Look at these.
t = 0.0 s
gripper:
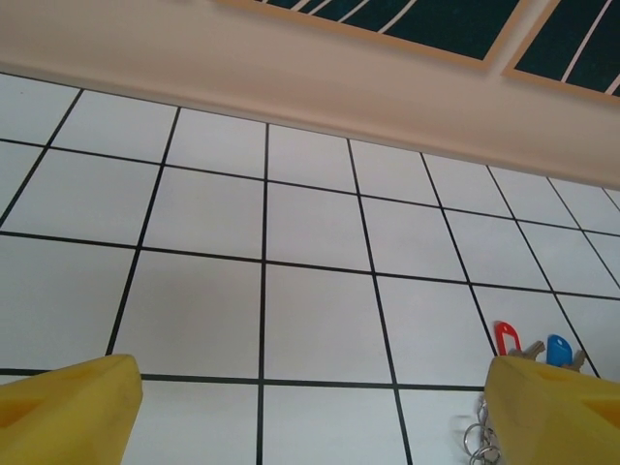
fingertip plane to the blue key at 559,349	19.1 centimetres
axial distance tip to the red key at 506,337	19.3 centimetres
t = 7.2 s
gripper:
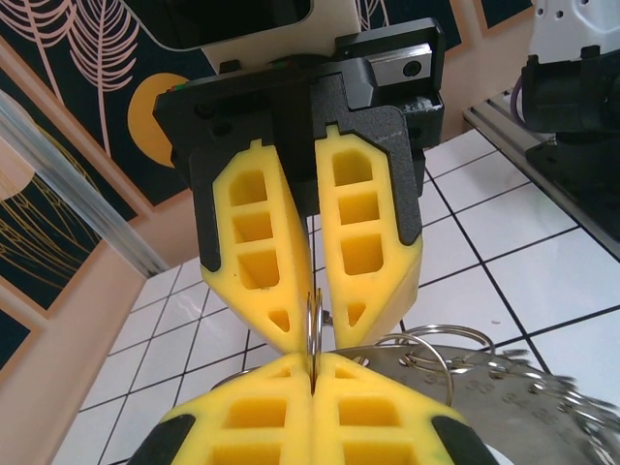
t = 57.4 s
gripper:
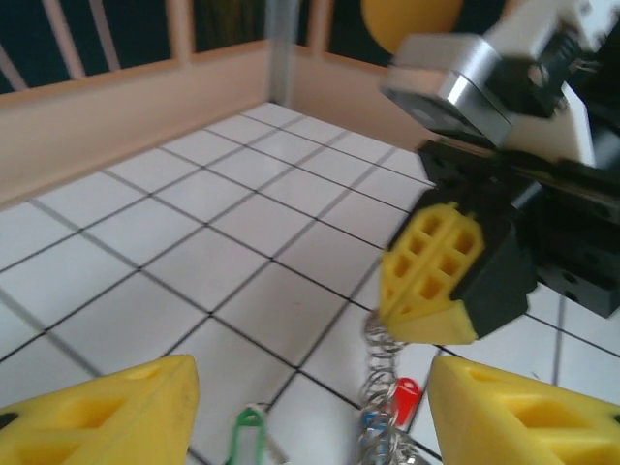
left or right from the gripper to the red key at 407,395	Right
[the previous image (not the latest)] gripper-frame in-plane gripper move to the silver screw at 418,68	Right 3.6 centimetres, up 6.5 centimetres
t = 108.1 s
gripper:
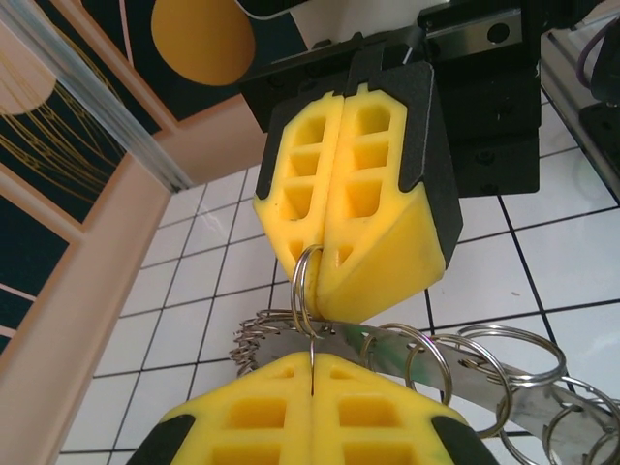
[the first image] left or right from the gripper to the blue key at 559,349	Right
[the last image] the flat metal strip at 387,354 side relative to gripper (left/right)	Right
